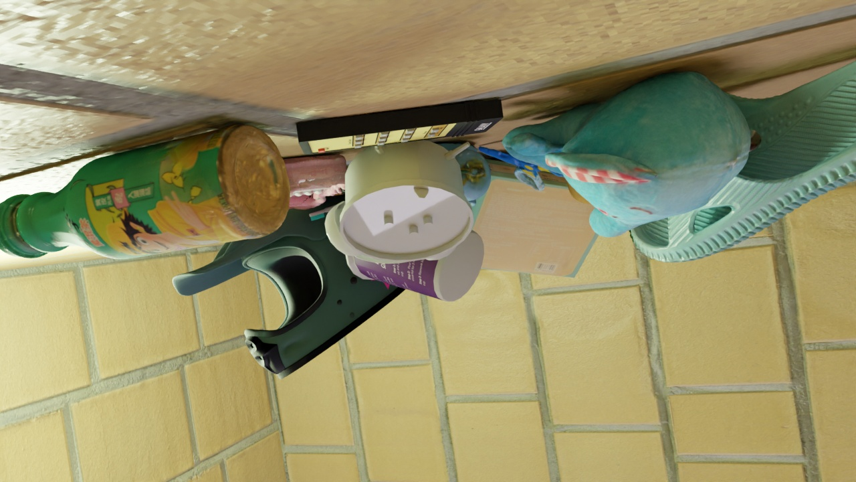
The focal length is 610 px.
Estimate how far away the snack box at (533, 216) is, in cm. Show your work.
Edge pixels: (474, 229), (592, 229)
Physical size ≈ 14.8 cm
Size in pixels = 592 - 474 = 118 px
Depth = focal length · physical size / size in pixels = 610 · 14.8 / 118 = 76.5 cm
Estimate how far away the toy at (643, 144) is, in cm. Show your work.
Edge pixels: (514, 157), (715, 84)
Physical size ≈ 15.4 cm
Size in pixels = √((715 - 514)² + (157 - 84)²) = 214 px
Depth = focal length · physical size / size in pixels = 610 · 15.4 / 214 = 43.9 cm
